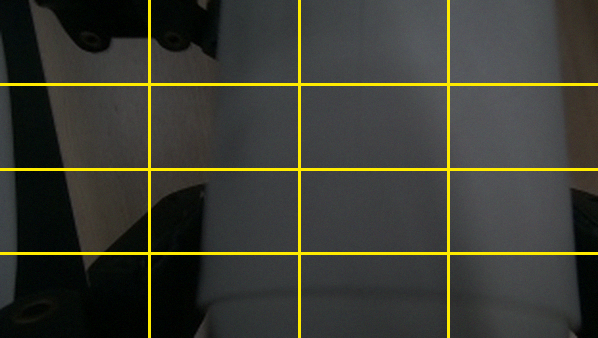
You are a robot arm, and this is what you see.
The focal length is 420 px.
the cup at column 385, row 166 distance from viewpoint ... 5.6 cm
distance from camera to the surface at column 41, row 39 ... 19.6 cm
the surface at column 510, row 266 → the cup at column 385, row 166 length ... 2.2 cm
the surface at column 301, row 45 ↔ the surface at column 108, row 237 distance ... 16.1 cm
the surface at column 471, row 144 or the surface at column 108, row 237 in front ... the surface at column 471, row 144
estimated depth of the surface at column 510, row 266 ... 5.4 cm
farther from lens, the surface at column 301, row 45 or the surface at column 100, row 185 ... the surface at column 100, row 185
